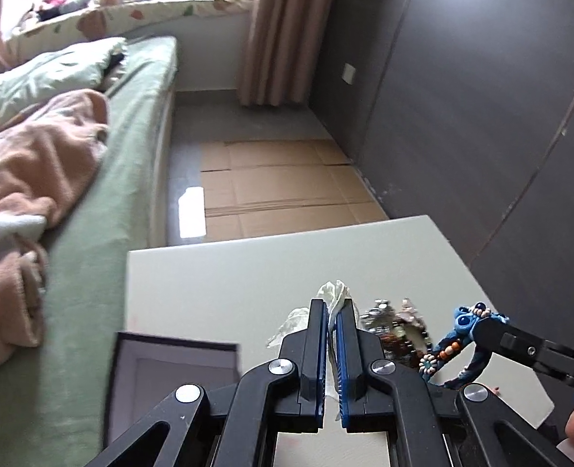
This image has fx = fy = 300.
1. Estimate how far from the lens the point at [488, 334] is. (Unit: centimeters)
It's roughly 13.9 cm from the lens.
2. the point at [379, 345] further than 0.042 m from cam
yes
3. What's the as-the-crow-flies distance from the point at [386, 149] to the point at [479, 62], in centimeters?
Looks like 52.8 cm.
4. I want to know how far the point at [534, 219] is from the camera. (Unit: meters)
I'd estimate 0.521 m.
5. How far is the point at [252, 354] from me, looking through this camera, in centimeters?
It's roughly 26.9 cm from the lens.
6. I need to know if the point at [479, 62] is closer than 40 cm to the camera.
no
